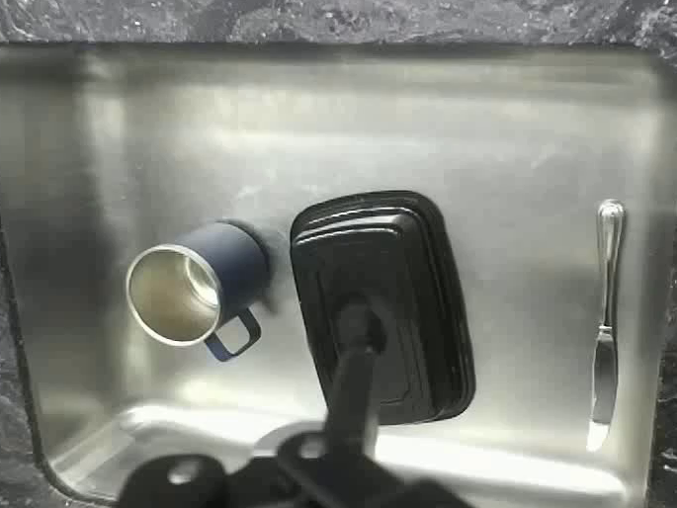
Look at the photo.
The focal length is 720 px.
(1) From this vantage point, how far off is the navy metal cup at pixel [222, 267]? A rough figure will do. Answer in a sentence.
Solution: The camera is separated from the navy metal cup at pixel [222, 267] by 649 millimeters.
(2) Determine whether point [284, 316] is positioned at a distance of less than 1200 millimeters from the camera. (yes/no)
Solution: Yes
(3) Need to know how much deeper point [522, 20] is than point [232, 494]. A rough figure will do. Answer in a sentence.
Solution: Point [522, 20] is more remote from the camera than point [232, 494] by 316 millimeters.
(4) Depth estimate for the steel sink at pixel [543, 168], please. A rough figure will do. Answer in a sentence.
Solution: Seen from the camera, the steel sink at pixel [543, 168] lies at a depth of 591 millimeters.
(5) Distance of point [214, 61] from camera < 300 millimeters? (yes/no)
Solution: No
(6) camera to point [212, 310] distance pls
A rough figure will do. Answer in a sentence.
Solution: The camera is separated from point [212, 310] by 683 millimeters.
